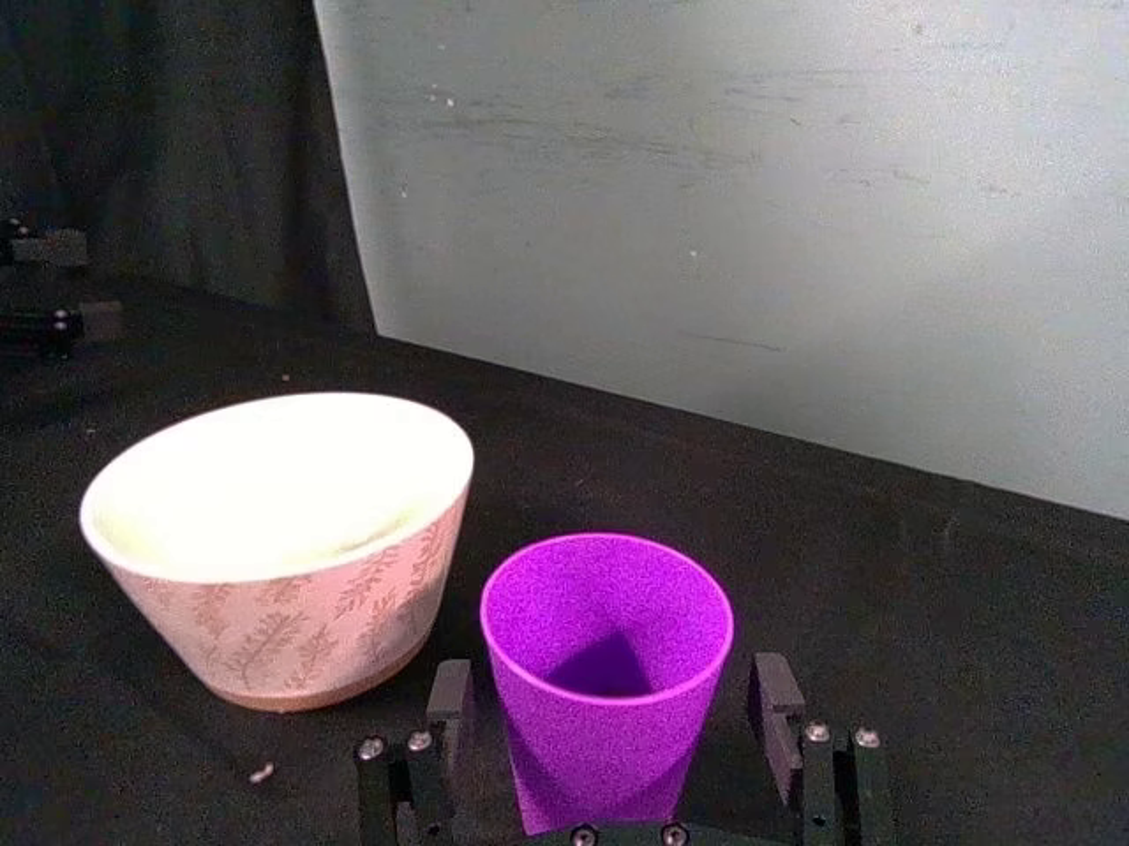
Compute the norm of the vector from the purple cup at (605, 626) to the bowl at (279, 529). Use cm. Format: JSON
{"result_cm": 16.9}
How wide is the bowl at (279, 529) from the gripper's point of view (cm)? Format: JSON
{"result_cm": 10.9}
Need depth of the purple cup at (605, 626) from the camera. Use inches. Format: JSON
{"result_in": 8.5}
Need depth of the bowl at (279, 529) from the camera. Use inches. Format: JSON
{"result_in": 12.2}
